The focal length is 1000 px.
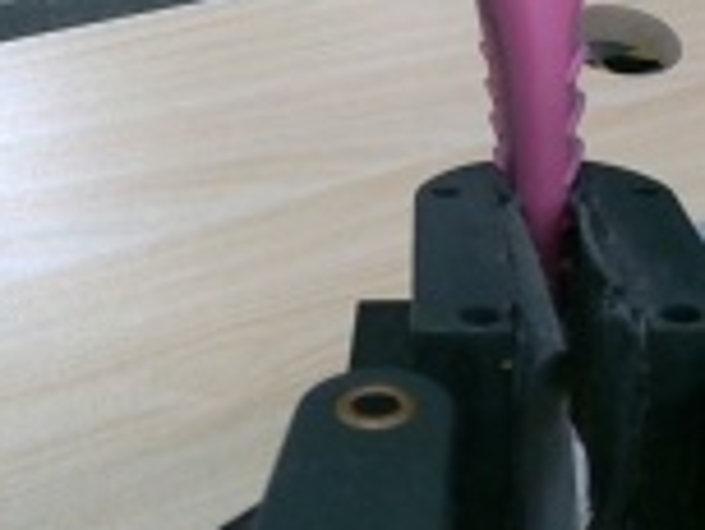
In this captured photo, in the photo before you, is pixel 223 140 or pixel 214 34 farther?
pixel 214 34

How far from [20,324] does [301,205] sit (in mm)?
87

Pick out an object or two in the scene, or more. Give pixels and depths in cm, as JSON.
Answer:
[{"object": "handle", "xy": [527, 57], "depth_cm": 9.1}]

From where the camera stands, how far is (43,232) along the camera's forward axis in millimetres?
302

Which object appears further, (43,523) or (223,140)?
(223,140)

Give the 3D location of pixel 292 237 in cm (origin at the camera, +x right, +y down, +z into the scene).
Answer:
(-1.7, -0.9, 30.3)

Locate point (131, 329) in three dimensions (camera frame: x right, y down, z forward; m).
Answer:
(-0.058, 0.017, 0.278)

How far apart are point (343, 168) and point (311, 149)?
0.014m

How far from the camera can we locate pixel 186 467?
24.9cm

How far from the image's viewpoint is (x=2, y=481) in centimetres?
24.6

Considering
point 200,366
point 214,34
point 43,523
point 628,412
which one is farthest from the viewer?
point 214,34

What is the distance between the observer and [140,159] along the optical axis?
12.81 inches

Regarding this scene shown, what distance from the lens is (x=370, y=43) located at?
0.375 meters

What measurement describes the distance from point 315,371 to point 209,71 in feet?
0.454

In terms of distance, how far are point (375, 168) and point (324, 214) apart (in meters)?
0.027

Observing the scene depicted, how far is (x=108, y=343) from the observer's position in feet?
0.901

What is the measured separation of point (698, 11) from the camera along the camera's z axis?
399 mm

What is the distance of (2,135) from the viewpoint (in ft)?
1.088
